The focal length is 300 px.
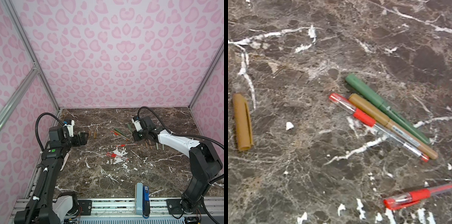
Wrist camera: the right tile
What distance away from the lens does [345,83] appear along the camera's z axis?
1.353 feet

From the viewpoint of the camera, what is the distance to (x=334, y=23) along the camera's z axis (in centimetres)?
44.7

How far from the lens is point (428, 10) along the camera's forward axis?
57.8 cm

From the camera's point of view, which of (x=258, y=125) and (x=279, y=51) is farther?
(x=279, y=51)

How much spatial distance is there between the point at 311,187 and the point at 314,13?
0.239m

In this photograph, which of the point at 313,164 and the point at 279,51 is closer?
the point at 313,164

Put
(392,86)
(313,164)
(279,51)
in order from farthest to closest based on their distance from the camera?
(392,86) > (279,51) > (313,164)

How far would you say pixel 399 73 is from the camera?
0.471 metres

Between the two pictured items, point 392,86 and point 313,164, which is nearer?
point 313,164

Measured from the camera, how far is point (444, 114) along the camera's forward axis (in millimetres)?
482

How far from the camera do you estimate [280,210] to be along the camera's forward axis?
0.302 metres

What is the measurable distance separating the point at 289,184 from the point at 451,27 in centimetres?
43.1

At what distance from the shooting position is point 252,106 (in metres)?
0.330

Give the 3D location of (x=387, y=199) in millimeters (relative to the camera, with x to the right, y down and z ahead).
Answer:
(51, 93, 363)

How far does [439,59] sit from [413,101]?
0.370 feet

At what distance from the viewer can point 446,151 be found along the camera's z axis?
1.482 feet

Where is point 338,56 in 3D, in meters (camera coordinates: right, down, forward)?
(-0.006, -0.073, 0.425)

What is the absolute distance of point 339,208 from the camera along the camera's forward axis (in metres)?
0.336

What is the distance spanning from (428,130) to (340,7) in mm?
214

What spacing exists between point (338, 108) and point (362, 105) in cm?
3.2

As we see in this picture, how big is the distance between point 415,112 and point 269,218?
0.834 ft

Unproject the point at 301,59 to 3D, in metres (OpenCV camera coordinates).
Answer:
(-0.053, -0.066, 0.392)

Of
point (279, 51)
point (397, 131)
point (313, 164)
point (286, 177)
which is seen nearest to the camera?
point (286, 177)
